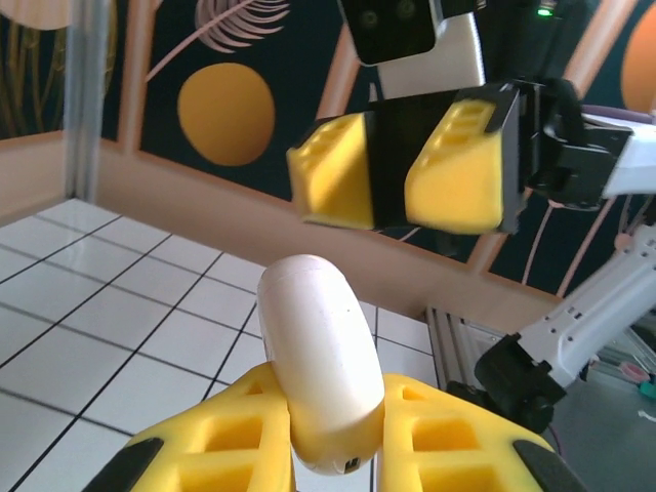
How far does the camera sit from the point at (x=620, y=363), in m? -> 0.842 meters
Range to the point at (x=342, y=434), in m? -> 0.070 meters
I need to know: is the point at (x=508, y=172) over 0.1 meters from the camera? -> Yes
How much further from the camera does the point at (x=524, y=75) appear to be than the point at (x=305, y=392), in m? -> 0.168 meters
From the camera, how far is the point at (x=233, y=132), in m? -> 0.730 meters
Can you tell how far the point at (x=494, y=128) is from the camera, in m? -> 0.143 meters
